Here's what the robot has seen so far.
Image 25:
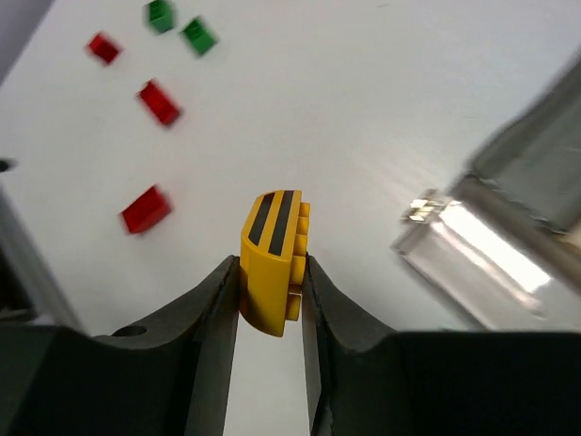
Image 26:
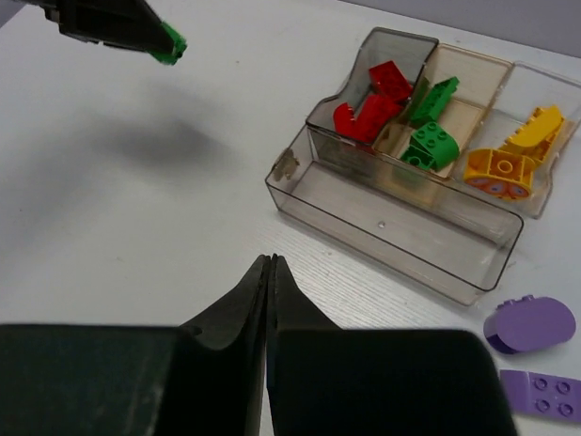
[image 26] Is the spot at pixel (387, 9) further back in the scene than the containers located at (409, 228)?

yes

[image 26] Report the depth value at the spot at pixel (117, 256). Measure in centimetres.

The spot at pixel (117, 256) sits 43.5 cm from the camera.

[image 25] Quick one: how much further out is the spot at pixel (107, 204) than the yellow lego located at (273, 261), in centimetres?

The spot at pixel (107, 204) is farther from the camera than the yellow lego located at (273, 261) by 37.6 cm.

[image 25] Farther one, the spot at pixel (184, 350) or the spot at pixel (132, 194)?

Of the spot at pixel (184, 350) and the spot at pixel (132, 194), the one farther from the camera is the spot at pixel (132, 194).

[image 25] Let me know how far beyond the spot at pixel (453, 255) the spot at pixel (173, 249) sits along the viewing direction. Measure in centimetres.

The depth offset of the spot at pixel (173, 249) relative to the spot at pixel (453, 255) is 11.9 cm.

